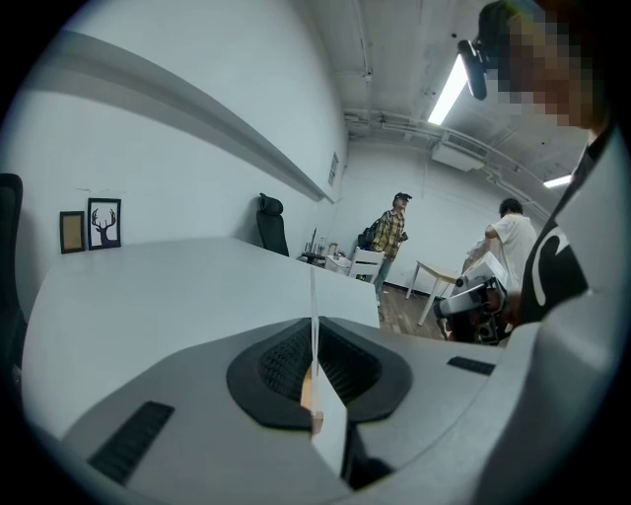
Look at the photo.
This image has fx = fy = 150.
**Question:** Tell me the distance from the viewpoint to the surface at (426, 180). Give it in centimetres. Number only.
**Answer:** 231.6

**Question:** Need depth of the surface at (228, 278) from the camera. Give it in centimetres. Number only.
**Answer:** 44.5

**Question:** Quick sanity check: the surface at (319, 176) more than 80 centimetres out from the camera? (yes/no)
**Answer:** Yes.

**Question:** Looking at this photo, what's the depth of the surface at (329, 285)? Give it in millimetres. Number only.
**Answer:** 595

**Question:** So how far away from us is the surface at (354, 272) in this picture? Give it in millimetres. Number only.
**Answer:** 1233

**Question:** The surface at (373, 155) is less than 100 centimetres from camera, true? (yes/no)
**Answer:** No.

